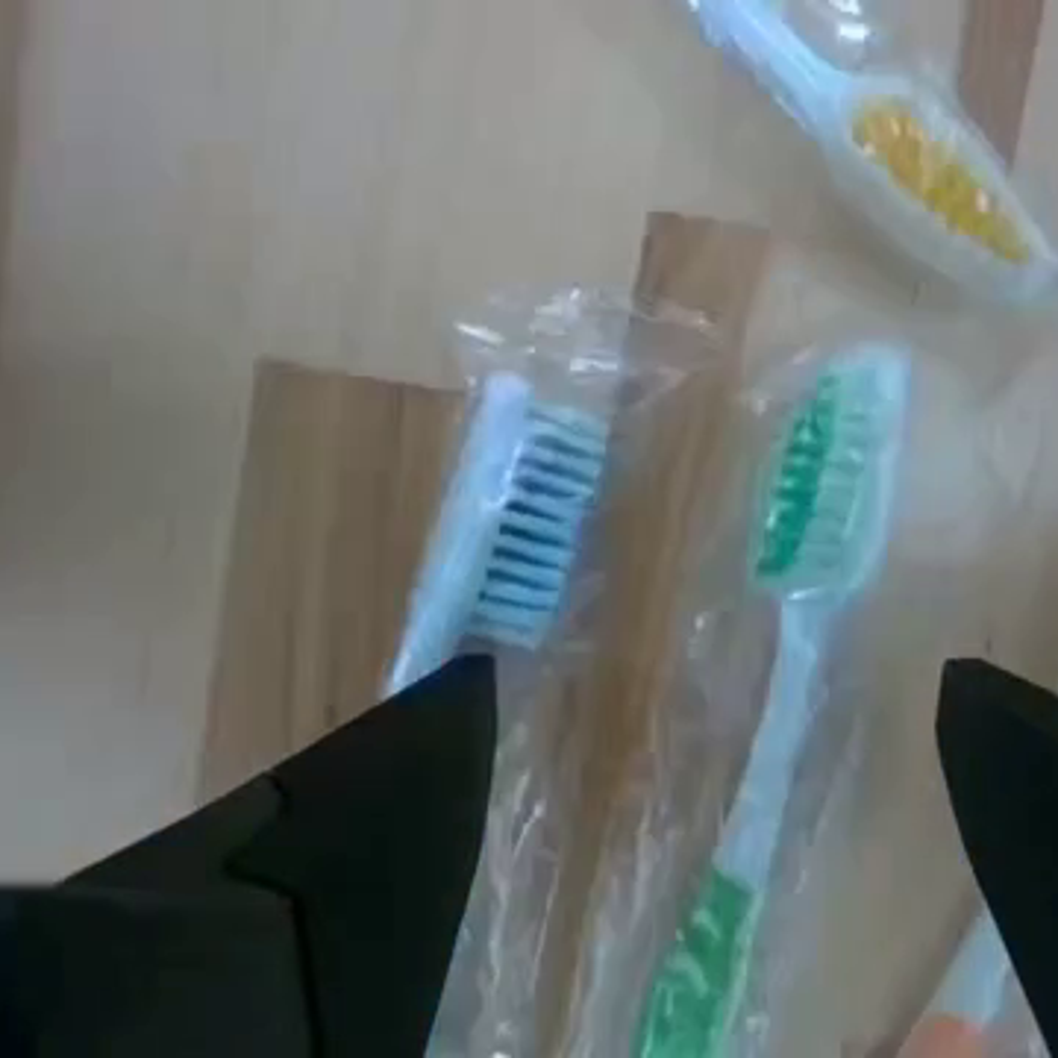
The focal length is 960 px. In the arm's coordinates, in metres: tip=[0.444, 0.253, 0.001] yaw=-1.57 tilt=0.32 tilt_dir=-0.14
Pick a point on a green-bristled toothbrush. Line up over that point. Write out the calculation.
Green-bristled toothbrush: pixel (821, 518)
Spot straight below the gripper: (710, 682)
Error right in the picture ~ 0.013 m
Error up in the picture ~ 0.020 m
Picture right, in the arm's axes = (cos(yaw), sin(yaw)) = (cos(-1.57), sin(-1.57)) = (0.001, -1.000)
Picture up, in the arm's axes = (-sin(yaw), cos(yaw)) = (1.000, 0.001)
Move = error right * picture right + error up * picture up = 0.013 * (0.001, -1.000) + 0.020 * (1.000, 0.001) = (0.020, -0.013) m
Target = tip + move = (0.444, 0.253) + (0.020, -0.013) = (0.464, 0.240) m
Distance to move = sqrt(0.020**2 + (-0.013)**2) = 0.024 m
Already lined up (within 0.02 m)? 0.024 >= 0.02, so no
